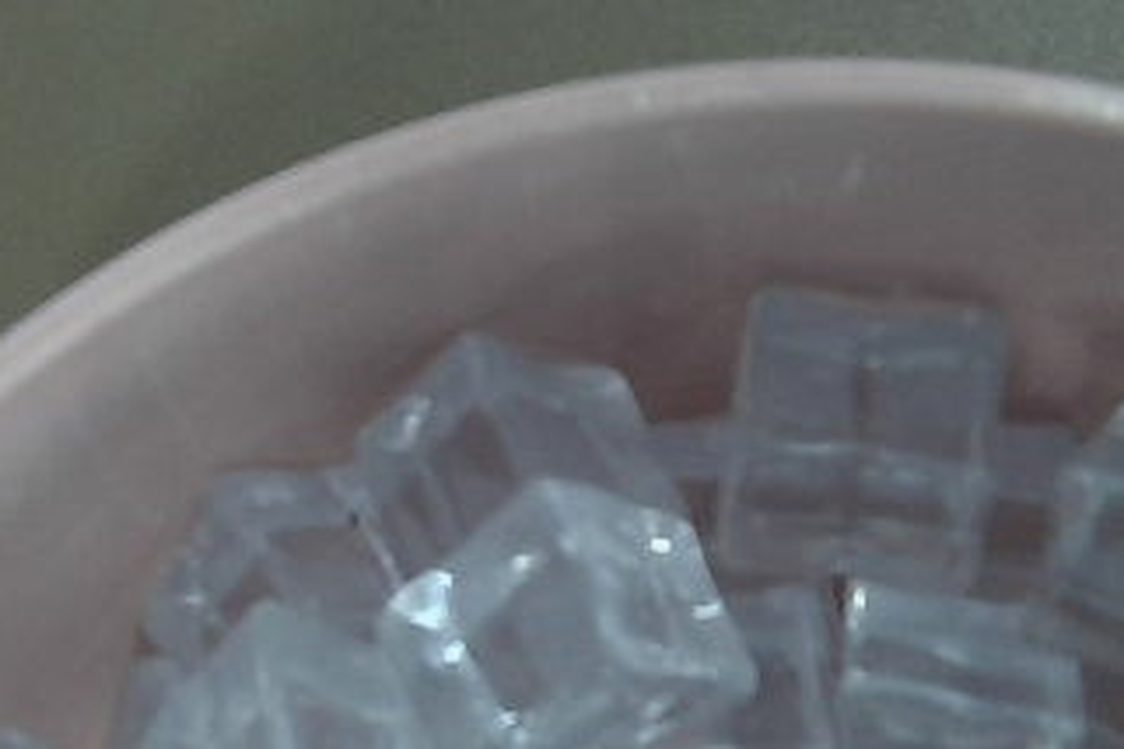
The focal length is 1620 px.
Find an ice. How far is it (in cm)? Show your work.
Pixel: (572, 635)
Endpoints: (413, 705), (701, 561)
Size in the image = sqrt((701 - 413)^2 + (705 - 561)^2) = 322 px
True size: about 3.0 cm
Depth = focal length * true size / size in the image = 1620 * 3.0 / 322 = 15.1 cm
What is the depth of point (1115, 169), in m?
0.129
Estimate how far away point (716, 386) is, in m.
0.158
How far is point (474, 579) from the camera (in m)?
0.147
